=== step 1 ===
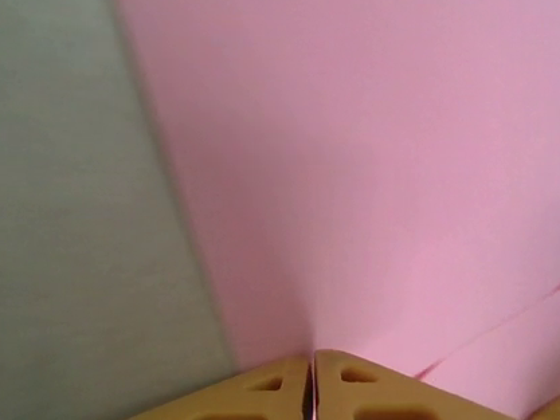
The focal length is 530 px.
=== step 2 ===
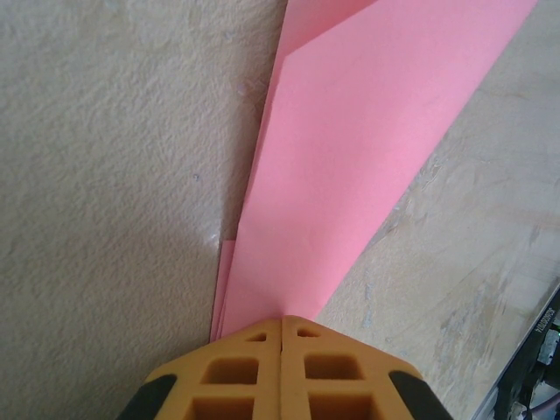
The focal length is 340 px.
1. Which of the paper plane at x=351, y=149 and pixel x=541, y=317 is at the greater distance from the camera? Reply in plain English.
Checking the paper plane at x=351, y=149 against pixel x=541, y=317, the farther from the camera turns out to be pixel x=541, y=317.
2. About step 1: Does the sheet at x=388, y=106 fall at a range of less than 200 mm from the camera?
Yes.
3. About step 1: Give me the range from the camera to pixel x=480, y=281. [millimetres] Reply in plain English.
The picture puts pixel x=480, y=281 at a depth of 121 mm.
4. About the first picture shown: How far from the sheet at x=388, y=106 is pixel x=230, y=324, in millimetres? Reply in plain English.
As the crow flies, pixel x=230, y=324 to the sheet at x=388, y=106 is 43 mm.
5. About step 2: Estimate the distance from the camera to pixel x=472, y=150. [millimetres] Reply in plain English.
The distance between the lens and pixel x=472, y=150 is 152 mm.
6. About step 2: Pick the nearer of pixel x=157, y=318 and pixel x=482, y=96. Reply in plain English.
In the depth comparison of pixel x=157, y=318 and pixel x=482, y=96, the closer one is pixel x=157, y=318.
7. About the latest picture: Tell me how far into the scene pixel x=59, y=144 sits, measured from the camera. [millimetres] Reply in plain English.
The range from the camera to pixel x=59, y=144 is 53 mm.
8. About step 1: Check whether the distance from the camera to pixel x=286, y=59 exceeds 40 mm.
Yes.
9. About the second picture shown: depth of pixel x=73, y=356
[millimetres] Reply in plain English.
Along the camera's viewing axis, pixel x=73, y=356 is 61 mm out.
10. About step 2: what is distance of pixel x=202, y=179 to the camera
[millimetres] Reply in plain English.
Measured from the camera, pixel x=202, y=179 is 70 mm away.
